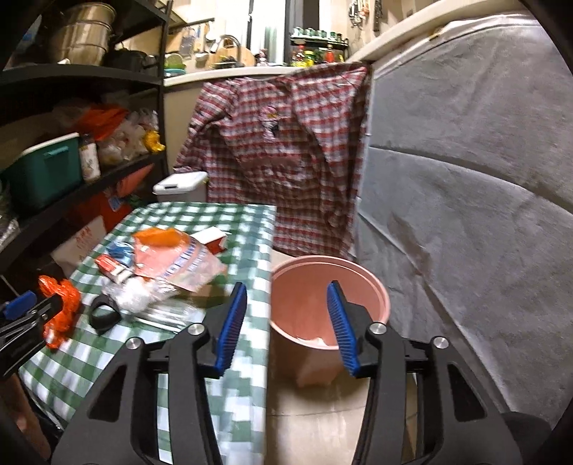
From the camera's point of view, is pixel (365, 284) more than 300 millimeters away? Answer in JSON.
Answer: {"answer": true}
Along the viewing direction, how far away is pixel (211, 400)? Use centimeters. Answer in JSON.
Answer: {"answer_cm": 18.6}
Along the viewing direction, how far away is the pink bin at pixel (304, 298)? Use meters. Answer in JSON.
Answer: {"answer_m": 0.541}
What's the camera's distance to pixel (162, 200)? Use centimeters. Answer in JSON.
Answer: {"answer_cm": 80.5}
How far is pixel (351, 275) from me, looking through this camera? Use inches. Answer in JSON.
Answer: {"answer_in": 19.2}
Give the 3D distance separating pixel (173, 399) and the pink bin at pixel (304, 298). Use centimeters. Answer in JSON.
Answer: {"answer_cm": 51.8}
